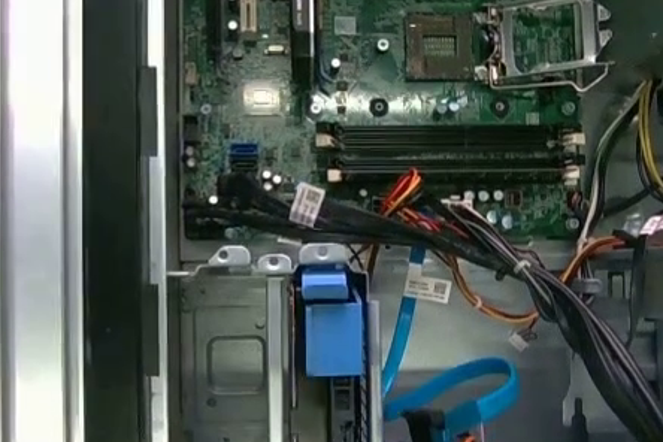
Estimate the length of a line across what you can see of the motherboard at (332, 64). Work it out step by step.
True span: about 22.9 cm
Endpoints: (184, 64), (568, 64)
Span in pixels = 568 - 184 = 384 px
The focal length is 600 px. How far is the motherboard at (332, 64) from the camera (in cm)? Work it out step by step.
Distance from the camera = focal length * true span / span in pixels = 600 * 22.9 / 384 = 35.8 cm
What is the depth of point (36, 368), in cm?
37.1
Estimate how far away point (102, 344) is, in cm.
19.9
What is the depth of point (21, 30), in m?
0.38
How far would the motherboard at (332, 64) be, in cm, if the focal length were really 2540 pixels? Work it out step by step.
Distance from the camera = focal length * true span / span in pixels = 2540 * 22.9 / 384 = 151.5 cm
